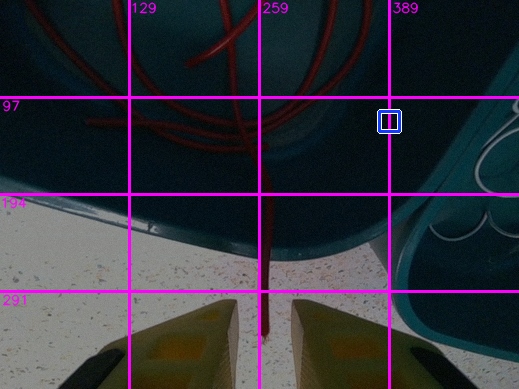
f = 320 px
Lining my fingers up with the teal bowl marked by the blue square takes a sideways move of 4.7 cm to the right.
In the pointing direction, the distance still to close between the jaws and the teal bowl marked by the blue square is 5.2 cm.
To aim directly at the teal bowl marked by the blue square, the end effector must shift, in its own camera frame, up.
